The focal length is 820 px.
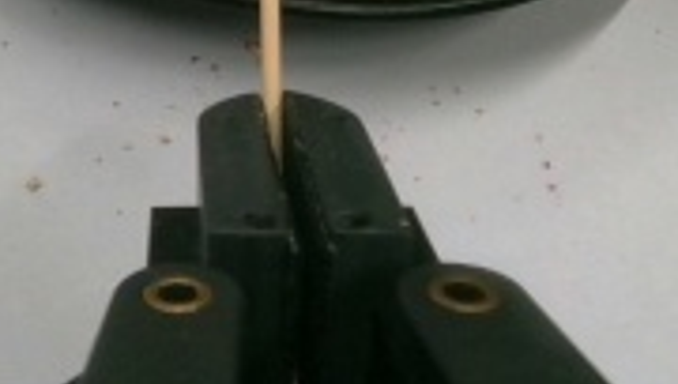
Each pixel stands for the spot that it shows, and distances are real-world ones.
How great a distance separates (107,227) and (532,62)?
105 mm

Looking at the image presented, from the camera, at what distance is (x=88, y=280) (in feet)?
0.46

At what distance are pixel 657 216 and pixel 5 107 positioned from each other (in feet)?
0.44

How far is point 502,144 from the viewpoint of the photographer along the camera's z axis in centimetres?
18.0

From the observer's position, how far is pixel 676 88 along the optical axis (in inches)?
7.92

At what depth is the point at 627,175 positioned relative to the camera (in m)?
0.18

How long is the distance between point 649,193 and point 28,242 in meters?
0.12

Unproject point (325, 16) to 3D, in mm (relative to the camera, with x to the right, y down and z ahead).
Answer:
(-3, -34, 157)

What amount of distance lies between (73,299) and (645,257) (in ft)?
0.36

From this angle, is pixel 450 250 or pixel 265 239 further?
pixel 450 250

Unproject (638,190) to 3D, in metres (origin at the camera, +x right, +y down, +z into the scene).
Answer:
(0.060, -0.001, 0.182)

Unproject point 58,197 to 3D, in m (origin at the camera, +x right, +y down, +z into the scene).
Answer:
(-0.052, 0.001, 0.147)

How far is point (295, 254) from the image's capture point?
7.9cm

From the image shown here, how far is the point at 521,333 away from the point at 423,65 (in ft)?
0.40

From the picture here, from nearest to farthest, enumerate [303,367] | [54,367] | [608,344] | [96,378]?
[96,378] < [303,367] < [54,367] < [608,344]

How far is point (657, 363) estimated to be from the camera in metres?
0.16

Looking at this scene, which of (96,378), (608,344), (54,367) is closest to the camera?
(96,378)

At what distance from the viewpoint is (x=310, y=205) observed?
83 mm

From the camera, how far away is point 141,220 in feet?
0.49

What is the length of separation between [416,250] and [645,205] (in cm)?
11.2

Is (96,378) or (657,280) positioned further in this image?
(657,280)

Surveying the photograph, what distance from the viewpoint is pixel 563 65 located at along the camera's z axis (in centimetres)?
19.7

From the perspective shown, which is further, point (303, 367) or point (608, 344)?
point (608, 344)
